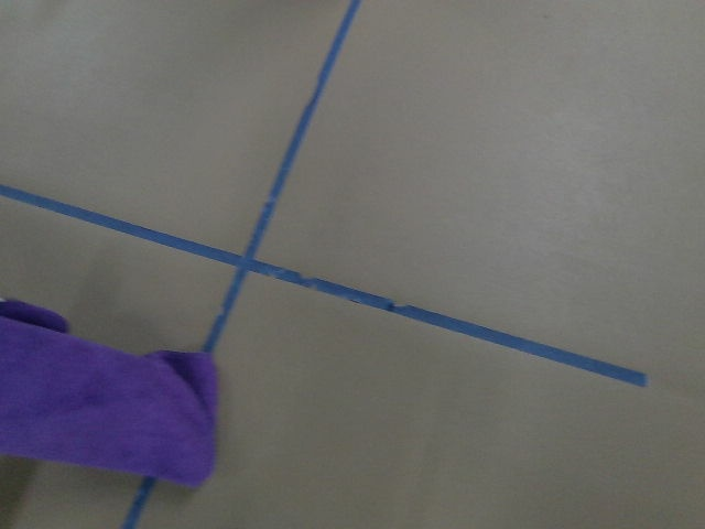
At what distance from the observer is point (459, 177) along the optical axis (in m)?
0.441

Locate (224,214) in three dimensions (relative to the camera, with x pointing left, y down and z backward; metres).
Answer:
(0.113, -0.042, -0.443)

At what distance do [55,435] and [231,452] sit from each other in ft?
0.382

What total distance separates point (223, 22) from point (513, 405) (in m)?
0.454

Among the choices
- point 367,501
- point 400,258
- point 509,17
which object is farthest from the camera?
point 509,17

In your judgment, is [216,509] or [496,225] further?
[496,225]

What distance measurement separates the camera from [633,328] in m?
0.387

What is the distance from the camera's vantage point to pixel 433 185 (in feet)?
1.442

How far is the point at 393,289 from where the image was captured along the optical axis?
0.410 metres

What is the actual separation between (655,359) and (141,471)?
0.376 metres

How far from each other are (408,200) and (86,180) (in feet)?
0.959

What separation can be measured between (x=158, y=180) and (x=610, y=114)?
40.9 cm

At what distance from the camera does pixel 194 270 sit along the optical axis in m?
0.426

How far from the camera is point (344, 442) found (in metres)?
0.372

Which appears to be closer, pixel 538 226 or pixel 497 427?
pixel 497 427

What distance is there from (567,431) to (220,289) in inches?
11.27

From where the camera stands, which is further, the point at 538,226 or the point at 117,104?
the point at 117,104

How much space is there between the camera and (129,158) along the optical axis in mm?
469

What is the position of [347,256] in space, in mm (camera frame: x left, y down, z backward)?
(5, -5, -422)

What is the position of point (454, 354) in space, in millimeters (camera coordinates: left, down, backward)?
(-77, 70, -389)

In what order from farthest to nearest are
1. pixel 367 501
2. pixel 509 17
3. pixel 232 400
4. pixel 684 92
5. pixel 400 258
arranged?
pixel 509 17 > pixel 684 92 > pixel 400 258 > pixel 232 400 > pixel 367 501

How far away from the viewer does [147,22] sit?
0.527 metres

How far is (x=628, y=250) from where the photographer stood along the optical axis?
16.08 inches
